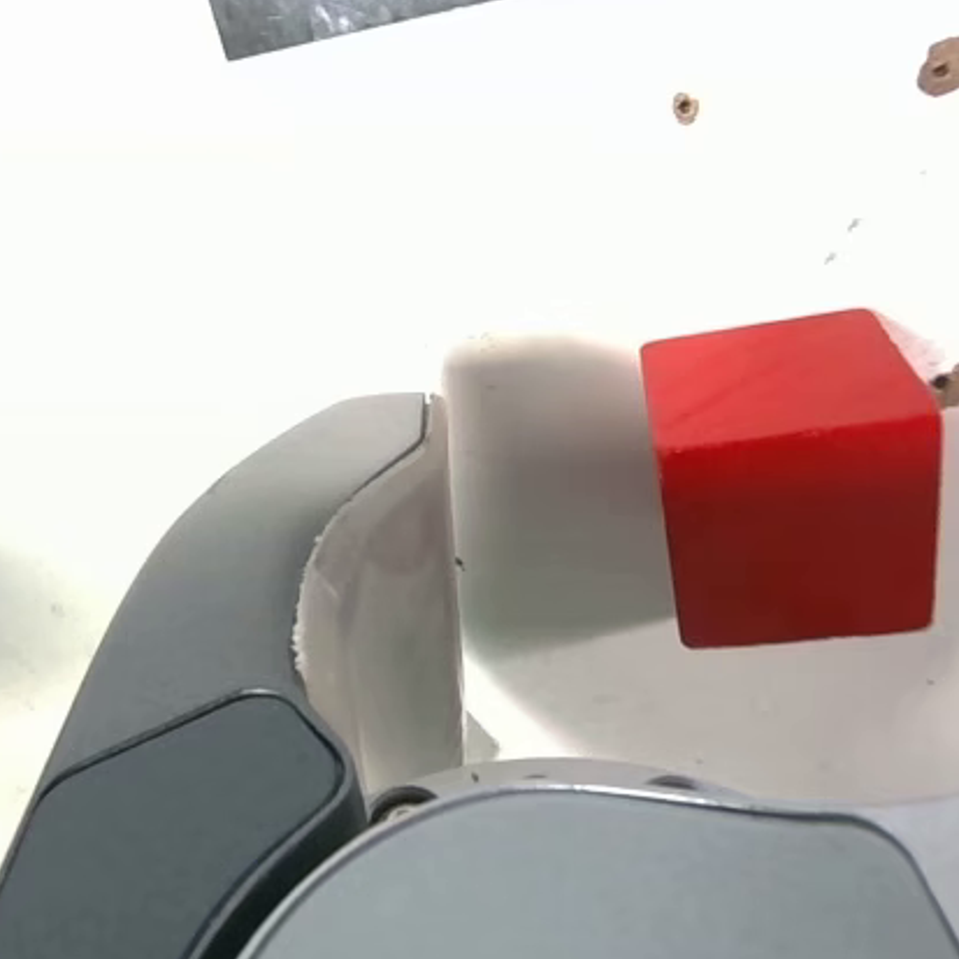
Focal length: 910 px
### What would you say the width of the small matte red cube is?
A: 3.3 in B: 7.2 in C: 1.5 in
C: 1.5 in

